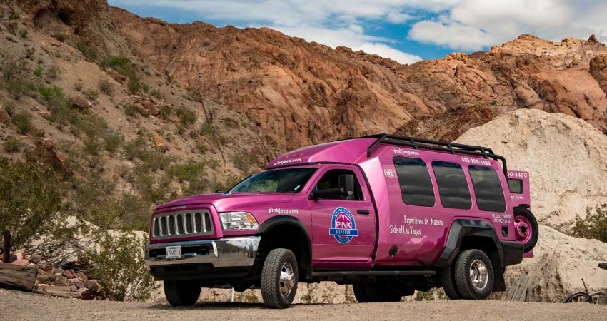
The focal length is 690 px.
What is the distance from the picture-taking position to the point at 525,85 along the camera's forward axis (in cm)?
6556

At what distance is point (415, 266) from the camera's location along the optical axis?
1188 centimetres

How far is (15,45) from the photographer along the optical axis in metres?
39.3

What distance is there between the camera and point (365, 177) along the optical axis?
11070mm

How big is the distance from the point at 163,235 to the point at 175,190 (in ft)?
84.4

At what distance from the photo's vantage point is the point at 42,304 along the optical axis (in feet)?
33.1

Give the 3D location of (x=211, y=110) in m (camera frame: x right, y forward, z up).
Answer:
(-6.86, 51.81, 3.77)

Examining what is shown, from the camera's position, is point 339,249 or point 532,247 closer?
point 339,249

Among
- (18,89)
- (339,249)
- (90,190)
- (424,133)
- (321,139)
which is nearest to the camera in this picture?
(339,249)

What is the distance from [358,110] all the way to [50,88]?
40.6m

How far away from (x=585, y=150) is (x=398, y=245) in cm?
2207

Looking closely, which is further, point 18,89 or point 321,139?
point 321,139

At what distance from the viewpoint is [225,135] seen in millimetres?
49312

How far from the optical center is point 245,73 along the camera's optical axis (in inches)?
2975

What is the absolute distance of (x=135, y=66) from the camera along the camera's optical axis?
155 feet

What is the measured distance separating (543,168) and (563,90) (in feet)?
109

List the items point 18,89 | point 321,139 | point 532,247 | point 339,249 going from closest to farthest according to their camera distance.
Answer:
point 339,249, point 532,247, point 18,89, point 321,139

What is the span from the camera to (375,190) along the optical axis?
11078 millimetres

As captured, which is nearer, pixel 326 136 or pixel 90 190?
pixel 90 190

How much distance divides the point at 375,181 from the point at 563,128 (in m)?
22.6

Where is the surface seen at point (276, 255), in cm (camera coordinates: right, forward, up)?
(-37, 939, -128)

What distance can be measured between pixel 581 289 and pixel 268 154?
1551 inches

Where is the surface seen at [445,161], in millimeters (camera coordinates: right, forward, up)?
(2558, 12500, -19)
